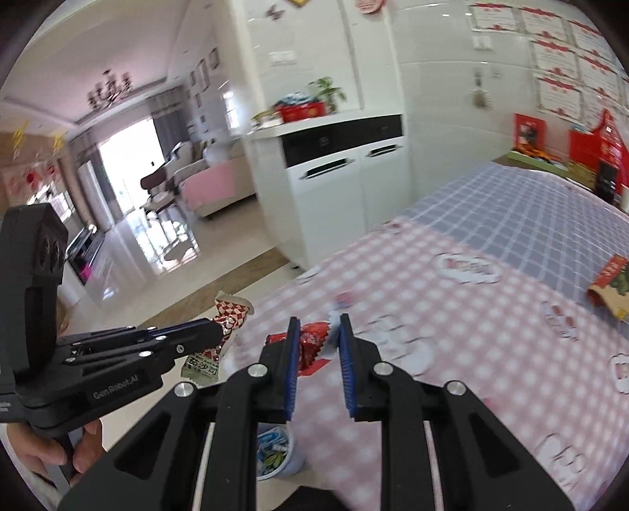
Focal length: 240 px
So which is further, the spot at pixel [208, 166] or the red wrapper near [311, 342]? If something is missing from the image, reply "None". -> the spot at pixel [208, 166]
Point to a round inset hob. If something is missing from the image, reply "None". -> None
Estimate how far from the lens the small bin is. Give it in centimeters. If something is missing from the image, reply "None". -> 61.7cm
